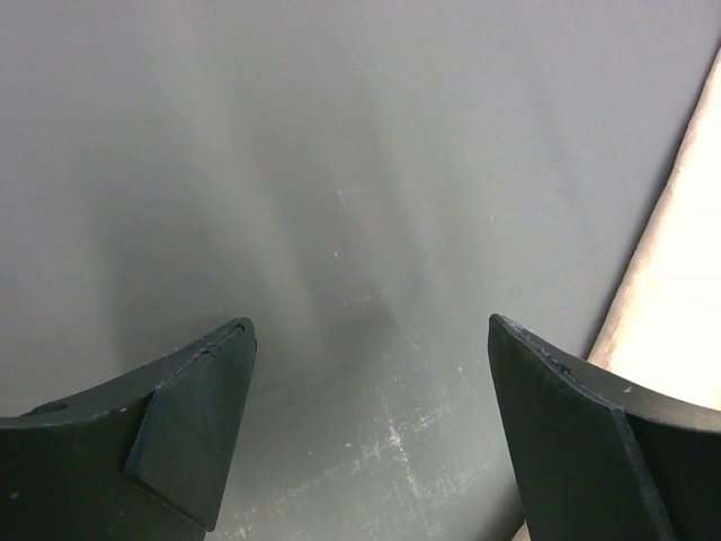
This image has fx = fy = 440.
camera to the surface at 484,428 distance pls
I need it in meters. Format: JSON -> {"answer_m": 0.191}
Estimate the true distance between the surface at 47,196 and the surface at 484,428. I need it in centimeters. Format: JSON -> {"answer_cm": 18.4}
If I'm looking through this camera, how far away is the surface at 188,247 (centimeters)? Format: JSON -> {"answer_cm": 14.8}
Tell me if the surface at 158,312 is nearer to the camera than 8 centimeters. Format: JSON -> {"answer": false}
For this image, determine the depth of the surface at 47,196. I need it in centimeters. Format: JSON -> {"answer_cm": 13.3}
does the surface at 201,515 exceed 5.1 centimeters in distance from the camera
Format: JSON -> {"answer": true}
